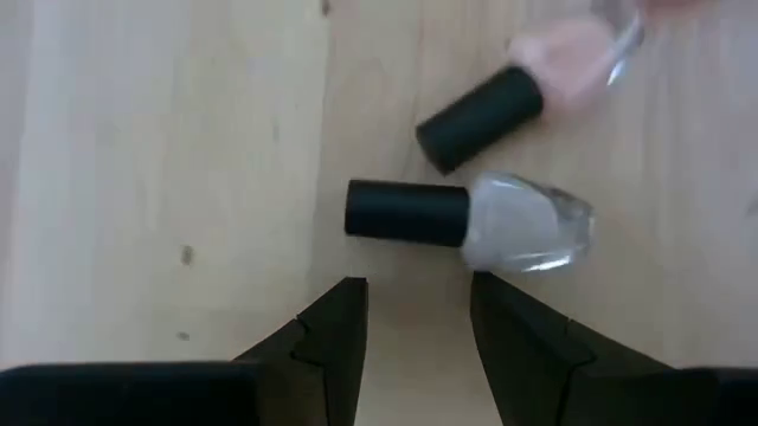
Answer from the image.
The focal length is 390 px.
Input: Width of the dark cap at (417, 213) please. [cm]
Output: 1.4 centimetres.
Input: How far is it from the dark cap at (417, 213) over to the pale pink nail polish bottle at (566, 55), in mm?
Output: 54 millimetres.
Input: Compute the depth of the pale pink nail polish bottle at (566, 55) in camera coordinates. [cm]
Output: 9.5 centimetres.
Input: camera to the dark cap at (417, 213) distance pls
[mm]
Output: 94 millimetres.
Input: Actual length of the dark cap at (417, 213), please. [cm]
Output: 3.0 centimetres.
